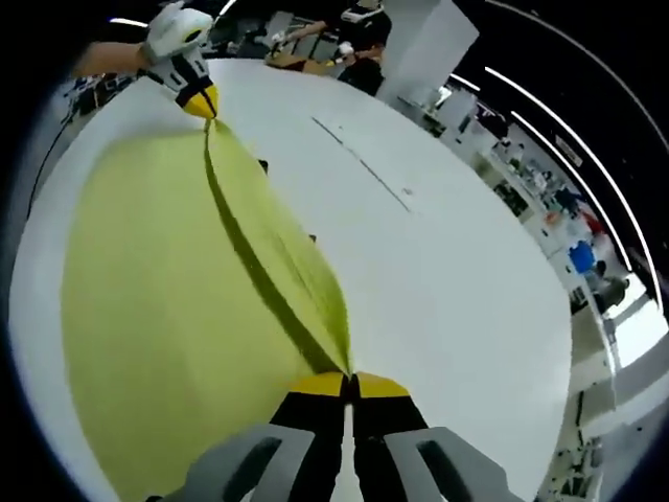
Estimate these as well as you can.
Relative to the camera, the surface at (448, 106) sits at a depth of 1593 millimeters.
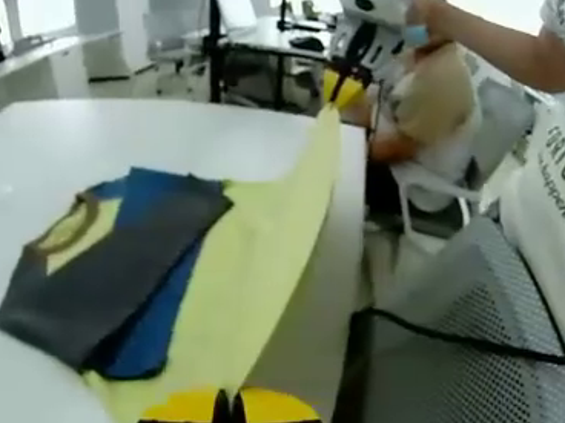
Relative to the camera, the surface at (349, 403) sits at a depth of 246 millimeters.
